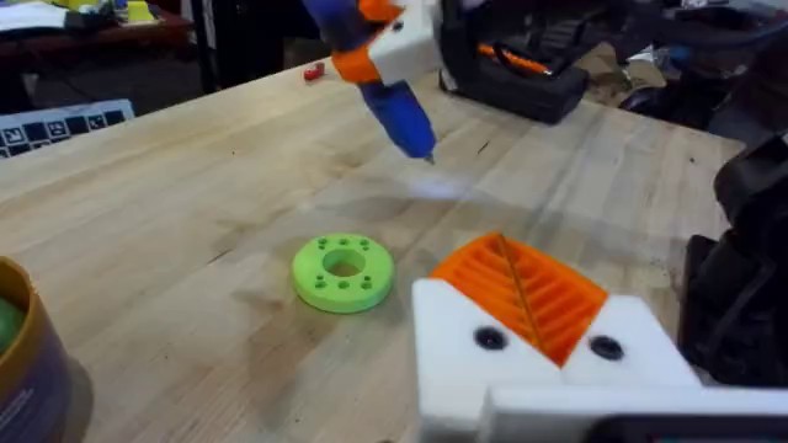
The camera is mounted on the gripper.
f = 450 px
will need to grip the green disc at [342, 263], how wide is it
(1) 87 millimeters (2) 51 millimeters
1
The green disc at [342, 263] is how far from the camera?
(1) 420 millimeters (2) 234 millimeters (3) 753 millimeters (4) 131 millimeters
1
